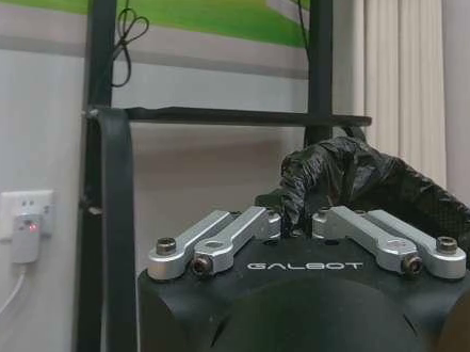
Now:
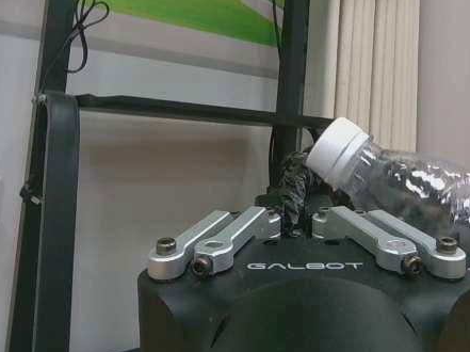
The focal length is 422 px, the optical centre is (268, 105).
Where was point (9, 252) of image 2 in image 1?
[64, 261]
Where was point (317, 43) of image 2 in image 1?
[343, 41]
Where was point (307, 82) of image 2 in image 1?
[335, 81]
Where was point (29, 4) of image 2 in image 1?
[69, 23]
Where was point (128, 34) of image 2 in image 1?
[162, 45]
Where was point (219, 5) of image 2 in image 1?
[245, 11]
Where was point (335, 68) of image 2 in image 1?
[363, 66]
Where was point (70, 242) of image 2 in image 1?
[132, 249]
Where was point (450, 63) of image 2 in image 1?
out of view
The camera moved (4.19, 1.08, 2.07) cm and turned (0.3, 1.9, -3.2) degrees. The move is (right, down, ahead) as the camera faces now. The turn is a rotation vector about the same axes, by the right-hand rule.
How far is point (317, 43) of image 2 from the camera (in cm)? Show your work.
Match in image 1: (343, 41)
Lens distortion: small
Without the rotation = (343, 41) rotated by (-0.3, -1.9, 3.2) degrees = (332, 47)
Shift in x = 332 − 317 = 15 px
Pixels from centre = 332 − 268 = 64 px
Depth = (focal length × move right − pixels from centre × move ahead) / shift = (422 × 4.19 − 64 × 2.07) / 15 = (1768.18 − 132.48) / 15 = 1635.7 / 15 = 109.0 cm
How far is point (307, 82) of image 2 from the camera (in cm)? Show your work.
Match in image 1: (335, 81)
Lens distortion: small
Without the rotation = (335, 81) rotated by (-0.3, -1.9, 3.2) degrees = (322, 87)
Shift in x = 322 − 307 = 15 px
Pixels from centre = 322 − 268 = 54 px
Depth = (focal length × move right − pixels from centre × move ahead) / shift = (422 × 4.19 − 54 × 2.07) / 15 = (1768.18 − 111.78) / 15 = 1656.4 / 15 = 110.4 cm
